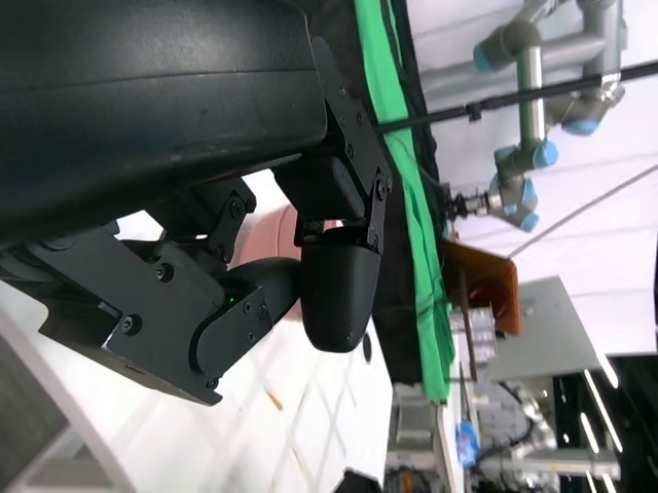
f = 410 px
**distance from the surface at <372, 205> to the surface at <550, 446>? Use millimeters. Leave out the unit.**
2831

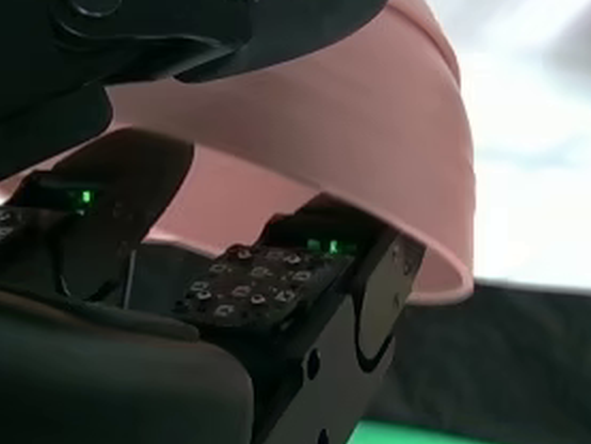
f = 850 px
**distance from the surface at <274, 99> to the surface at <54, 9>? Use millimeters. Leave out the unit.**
54

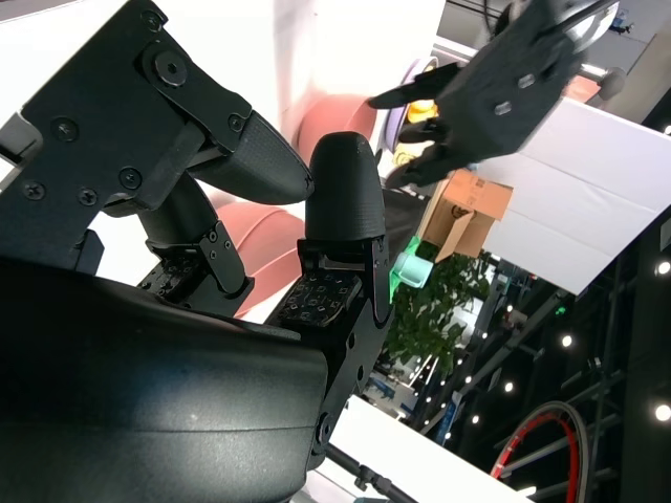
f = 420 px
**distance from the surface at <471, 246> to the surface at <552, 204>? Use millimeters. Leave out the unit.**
453

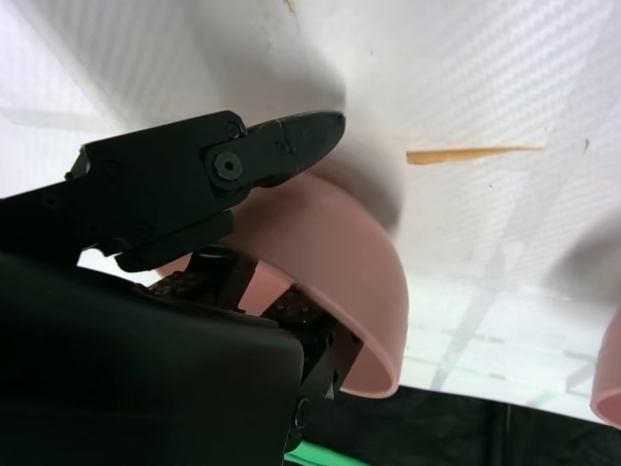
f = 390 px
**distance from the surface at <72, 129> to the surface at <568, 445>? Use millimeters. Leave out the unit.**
734

